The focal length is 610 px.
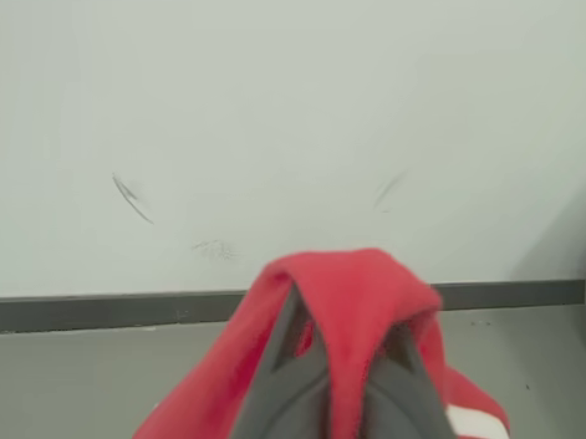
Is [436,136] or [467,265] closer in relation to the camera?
[436,136]

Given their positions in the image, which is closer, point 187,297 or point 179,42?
point 179,42

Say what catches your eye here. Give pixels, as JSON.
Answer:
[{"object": "red fabric", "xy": [352, 277]}]

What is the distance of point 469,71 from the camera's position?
546mm

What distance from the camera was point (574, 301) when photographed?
0.815m

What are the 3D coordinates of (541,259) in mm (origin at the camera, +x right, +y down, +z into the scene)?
(315, 51, 750)

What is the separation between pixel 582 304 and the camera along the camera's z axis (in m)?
0.819

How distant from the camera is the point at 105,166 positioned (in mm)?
548

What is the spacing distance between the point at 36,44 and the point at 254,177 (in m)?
0.215

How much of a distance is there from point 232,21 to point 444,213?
0.320m

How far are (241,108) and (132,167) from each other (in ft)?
0.364

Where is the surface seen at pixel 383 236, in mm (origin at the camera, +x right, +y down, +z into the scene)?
(101, 19, 670)

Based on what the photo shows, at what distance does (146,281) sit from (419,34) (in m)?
0.369

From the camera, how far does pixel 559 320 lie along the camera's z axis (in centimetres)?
78.7

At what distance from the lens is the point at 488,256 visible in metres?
0.728

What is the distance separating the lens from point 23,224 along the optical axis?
1.882 ft

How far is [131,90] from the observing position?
506mm

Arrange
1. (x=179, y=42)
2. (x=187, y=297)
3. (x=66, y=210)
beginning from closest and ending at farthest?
1. (x=179, y=42)
2. (x=66, y=210)
3. (x=187, y=297)
